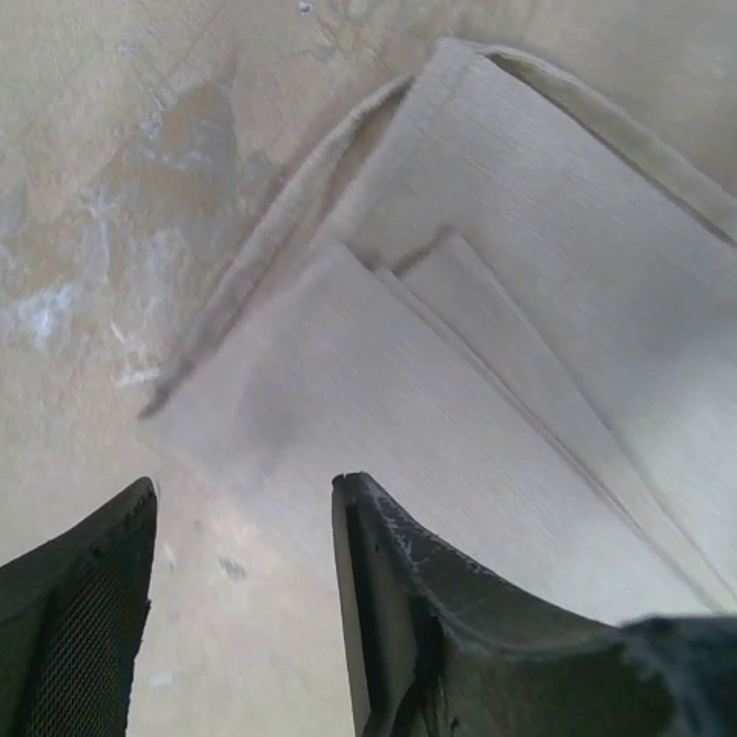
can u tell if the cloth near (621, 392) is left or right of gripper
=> From what I can see, right.
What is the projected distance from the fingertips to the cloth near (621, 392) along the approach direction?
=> The cloth near (621, 392) is 2.2 inches ahead.
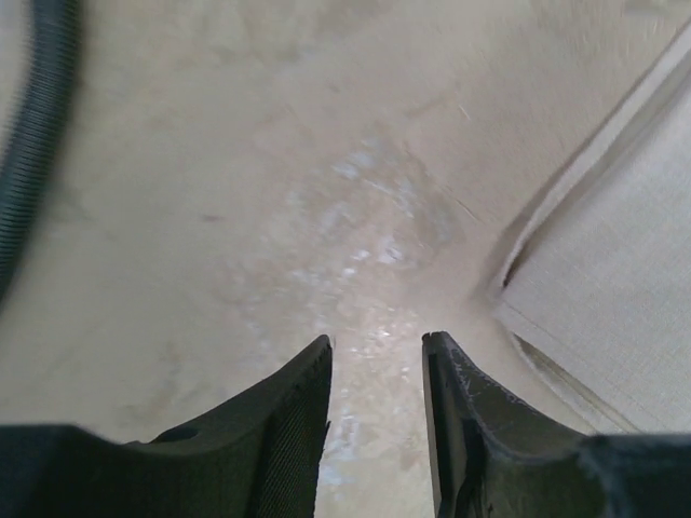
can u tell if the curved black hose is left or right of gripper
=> From what I can see, left.
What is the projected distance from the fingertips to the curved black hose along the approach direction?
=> The curved black hose is 5.4 inches ahead.
